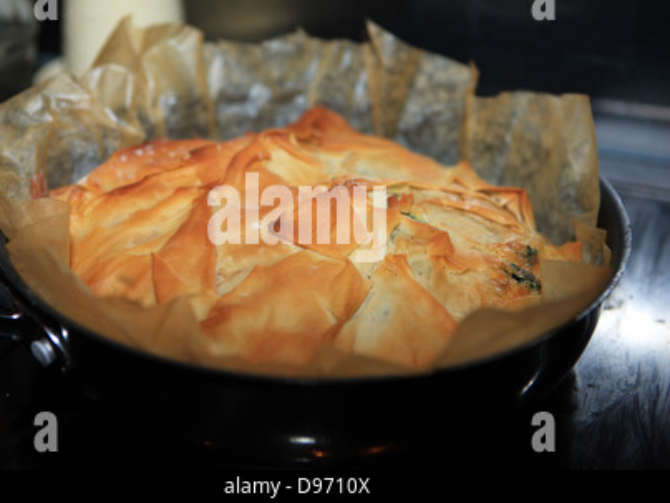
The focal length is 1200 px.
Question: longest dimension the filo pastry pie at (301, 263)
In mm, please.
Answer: about 241 mm

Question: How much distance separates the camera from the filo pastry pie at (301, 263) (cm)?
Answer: about 54.4 cm

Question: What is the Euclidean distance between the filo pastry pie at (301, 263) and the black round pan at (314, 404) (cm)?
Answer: about 8.8 cm

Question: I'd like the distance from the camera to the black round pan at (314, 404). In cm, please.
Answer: about 47.6 cm

